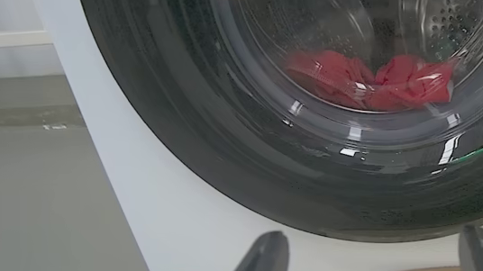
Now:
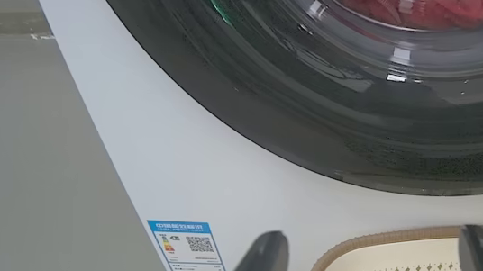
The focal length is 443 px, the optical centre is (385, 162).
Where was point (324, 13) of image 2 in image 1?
[302, 109]
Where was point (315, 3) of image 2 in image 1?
[294, 102]
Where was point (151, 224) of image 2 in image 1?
out of view
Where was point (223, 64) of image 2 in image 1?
[225, 150]
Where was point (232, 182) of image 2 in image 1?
[233, 243]
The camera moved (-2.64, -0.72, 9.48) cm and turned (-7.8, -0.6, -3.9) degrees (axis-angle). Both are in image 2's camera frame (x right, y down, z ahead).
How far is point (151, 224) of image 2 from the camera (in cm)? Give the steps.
Match in image 1: out of view, so can't triangulate
Depth ≈ 46.1 cm
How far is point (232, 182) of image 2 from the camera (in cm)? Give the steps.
Match in image 1: (233, 243)
Lens distortion: small
Corrected for the turn = (233, 243) rotated by (7.8, 0.6, 3.9) degrees = (237, 172)
Disparity in y = 172 - 182 = -10 px
Pixels from centre = 172 - 162 = 10 px
Depth = (focal length · move down - pixels from centre · move ahead) / disparity = (443 · (-0.72) - 10 · 9.48) / (-10) = (-318.96 - 94.8) / (-10) = -413.76 / (-10) = 41.4 cm
